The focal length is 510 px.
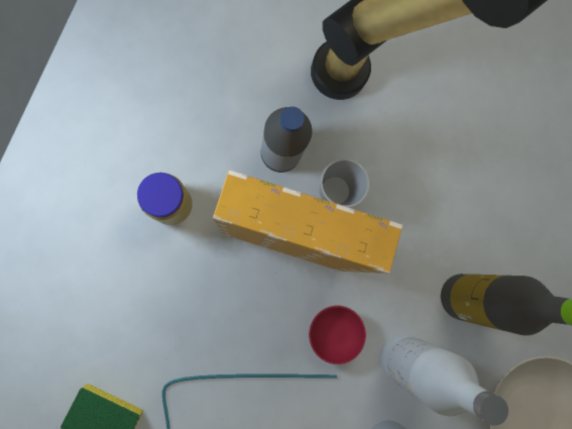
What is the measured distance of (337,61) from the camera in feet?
2.509

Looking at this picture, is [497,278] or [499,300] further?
[497,278]

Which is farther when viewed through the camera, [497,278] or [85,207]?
[85,207]

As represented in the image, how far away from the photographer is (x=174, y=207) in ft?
2.301

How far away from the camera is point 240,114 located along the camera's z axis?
84.2cm

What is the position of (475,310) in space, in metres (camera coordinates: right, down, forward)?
(0.266, 0.134, 0.716)

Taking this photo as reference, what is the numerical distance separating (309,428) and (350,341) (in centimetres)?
14.8

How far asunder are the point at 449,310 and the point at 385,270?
1.061ft

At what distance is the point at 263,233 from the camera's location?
541 millimetres

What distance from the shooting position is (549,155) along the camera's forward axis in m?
0.880

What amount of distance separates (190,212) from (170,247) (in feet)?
0.210

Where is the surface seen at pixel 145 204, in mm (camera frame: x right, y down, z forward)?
(-194, -14, 698)

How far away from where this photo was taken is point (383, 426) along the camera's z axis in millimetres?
789

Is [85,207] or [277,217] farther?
[85,207]

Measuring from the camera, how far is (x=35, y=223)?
2.614 ft

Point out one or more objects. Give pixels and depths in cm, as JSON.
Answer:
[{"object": "sponge", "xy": [101, 418], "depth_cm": 74.5}, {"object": "cup", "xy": [344, 183], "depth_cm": 84.1}, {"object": "box", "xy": [305, 226], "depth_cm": 54.5}, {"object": "bowl", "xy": [550, 406], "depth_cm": 83.2}]

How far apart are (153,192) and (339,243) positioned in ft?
0.960

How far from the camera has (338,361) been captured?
0.788m
